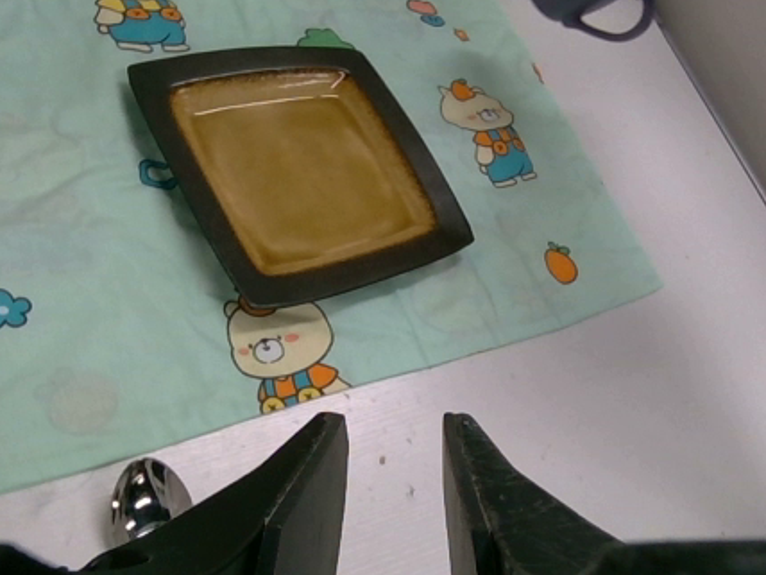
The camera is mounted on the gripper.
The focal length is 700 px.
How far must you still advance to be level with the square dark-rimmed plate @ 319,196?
31.8 cm from the fingertips.

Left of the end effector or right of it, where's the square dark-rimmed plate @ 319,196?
It's left for the square dark-rimmed plate @ 319,196.

